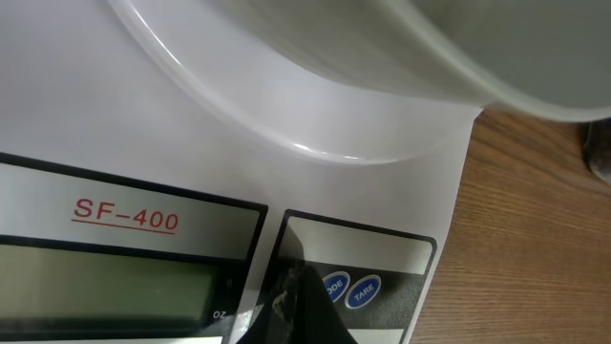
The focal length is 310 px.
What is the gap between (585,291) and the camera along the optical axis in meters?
0.23

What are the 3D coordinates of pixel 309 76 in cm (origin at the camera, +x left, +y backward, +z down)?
(-0.1, -8.3, -2.6)

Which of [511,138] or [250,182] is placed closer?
[250,182]

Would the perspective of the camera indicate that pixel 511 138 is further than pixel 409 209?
Yes

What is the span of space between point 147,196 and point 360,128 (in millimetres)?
63

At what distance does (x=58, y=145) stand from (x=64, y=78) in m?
0.01

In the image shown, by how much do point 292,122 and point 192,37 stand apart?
33 mm

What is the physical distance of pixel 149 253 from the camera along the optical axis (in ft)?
0.26

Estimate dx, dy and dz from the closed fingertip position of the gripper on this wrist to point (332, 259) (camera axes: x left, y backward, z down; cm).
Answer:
(-1.0, -0.8, -0.5)

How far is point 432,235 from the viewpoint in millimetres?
121

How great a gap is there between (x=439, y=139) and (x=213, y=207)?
8.5 cm

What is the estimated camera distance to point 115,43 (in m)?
0.07

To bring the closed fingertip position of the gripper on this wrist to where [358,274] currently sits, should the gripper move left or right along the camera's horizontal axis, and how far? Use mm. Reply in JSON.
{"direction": "right", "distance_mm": 19}

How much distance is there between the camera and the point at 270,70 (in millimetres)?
78

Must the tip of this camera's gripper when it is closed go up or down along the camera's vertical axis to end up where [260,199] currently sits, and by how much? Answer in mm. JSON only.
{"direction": "up", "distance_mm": 26}

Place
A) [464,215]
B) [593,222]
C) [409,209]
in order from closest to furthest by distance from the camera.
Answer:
[409,209], [464,215], [593,222]

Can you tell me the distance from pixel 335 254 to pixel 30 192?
8.2cm

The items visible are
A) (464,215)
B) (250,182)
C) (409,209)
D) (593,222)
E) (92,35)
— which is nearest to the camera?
(92,35)

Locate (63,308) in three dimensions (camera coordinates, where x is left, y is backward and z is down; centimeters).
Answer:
(5.8, -7.3, 3.2)

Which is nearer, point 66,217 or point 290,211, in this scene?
point 66,217

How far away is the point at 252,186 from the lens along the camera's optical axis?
8.8 cm

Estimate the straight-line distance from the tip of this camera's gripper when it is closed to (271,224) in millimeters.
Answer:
21

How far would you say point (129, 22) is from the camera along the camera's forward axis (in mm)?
67

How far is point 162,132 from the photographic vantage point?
7.6 centimetres

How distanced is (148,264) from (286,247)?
3.8 centimetres

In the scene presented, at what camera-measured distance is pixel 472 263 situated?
170 millimetres

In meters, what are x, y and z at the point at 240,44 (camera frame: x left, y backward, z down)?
(0.016, -0.073, -0.030)
